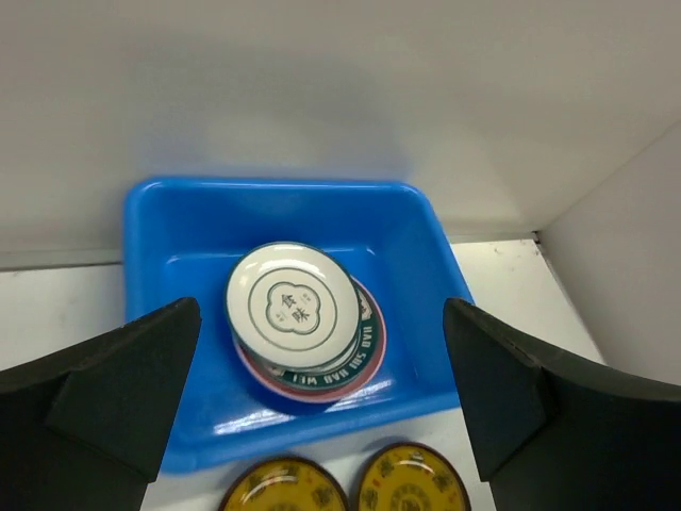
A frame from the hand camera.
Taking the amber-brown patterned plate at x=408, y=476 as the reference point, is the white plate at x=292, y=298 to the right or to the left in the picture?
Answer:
left
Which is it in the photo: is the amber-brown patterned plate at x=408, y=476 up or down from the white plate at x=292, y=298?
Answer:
down
